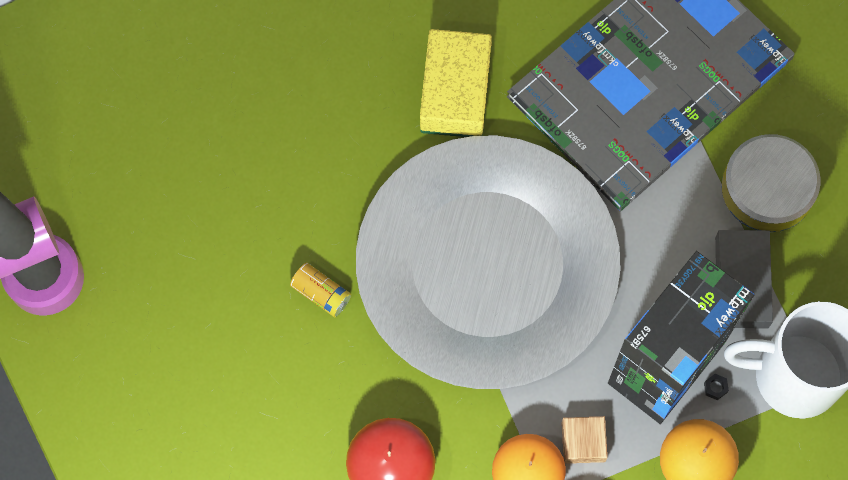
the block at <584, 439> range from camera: 5.2 feet.
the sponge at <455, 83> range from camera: 5.4 feet.
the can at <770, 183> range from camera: 5.3 feet.
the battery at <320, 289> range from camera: 5.3 feet.
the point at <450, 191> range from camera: 5.4 feet.
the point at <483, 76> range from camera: 5.4 feet.
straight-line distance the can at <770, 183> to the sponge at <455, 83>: 1.0 feet.
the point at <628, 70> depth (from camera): 5.5 feet.
